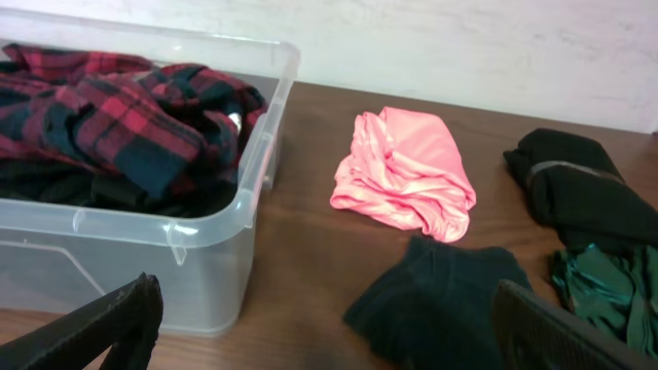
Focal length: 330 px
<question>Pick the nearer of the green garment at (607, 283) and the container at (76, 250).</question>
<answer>container</answer>
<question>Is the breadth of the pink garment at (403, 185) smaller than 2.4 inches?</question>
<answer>Nope</answer>
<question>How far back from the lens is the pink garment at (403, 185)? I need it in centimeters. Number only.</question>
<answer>35.2</answer>
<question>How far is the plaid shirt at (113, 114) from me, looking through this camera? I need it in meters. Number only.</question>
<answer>0.213</answer>
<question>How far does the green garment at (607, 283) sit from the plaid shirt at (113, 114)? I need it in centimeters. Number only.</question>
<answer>39.0</answer>
